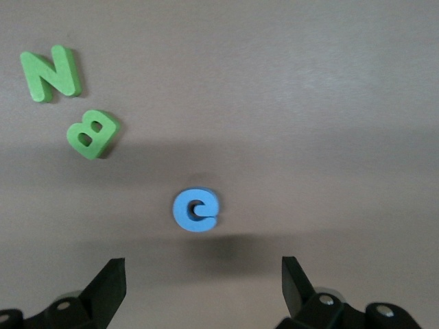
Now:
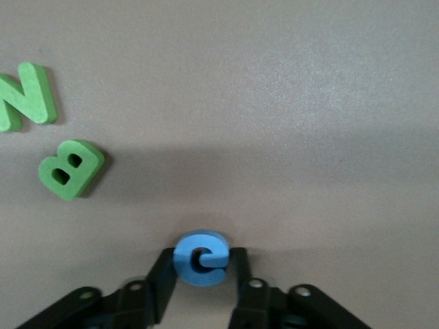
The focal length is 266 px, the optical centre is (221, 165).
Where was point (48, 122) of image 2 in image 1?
[74, 95]
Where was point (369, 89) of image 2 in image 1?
[338, 72]
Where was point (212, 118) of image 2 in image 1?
[209, 94]
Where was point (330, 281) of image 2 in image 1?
[303, 232]
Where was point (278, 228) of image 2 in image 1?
[261, 187]
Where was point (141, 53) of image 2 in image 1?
[151, 39]
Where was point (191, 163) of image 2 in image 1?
[190, 131]
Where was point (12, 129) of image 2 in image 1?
[45, 100]
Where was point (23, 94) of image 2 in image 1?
[55, 72]
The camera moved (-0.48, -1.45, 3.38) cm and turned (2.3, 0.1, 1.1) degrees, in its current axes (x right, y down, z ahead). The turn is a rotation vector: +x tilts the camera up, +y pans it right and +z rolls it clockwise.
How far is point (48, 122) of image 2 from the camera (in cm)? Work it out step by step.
Same point in image 1: (74, 95)
Lens distortion: small
Without the rotation = (74, 95) rotated by (-2.3, -0.1, -1.1) degrees = (74, 109)
Parallax in x = 74 - 48 = 26 px
Pixels from centre = 74 - 221 = -147 px
Depth = (focal length × move right - pixels from centre × move ahead) / parallax = (266 × (-0.48) - (-147) × 3.38) / 26 = (-127.68 - (-496.86)) / 26 = 369.18 / 26 = 14.2 cm
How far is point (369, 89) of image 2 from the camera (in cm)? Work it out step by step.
Same point in image 1: (338, 72)
Lens distortion: small
Without the rotation = (338, 72) rotated by (-2.3, -0.1, -1.1) degrees = (334, 82)
Parallax in x = 334 - 369 = -35 px
Pixels from centre = 334 - 221 = 113 px
Depth = (focal length × move right - pixels from centre × move ahead) / parallax = (266 × (-0.48) - 113 × 3.38) / (-35) = (-127.68 - 381.94) / (-35) = -509.62 / (-35) = 14.6 cm
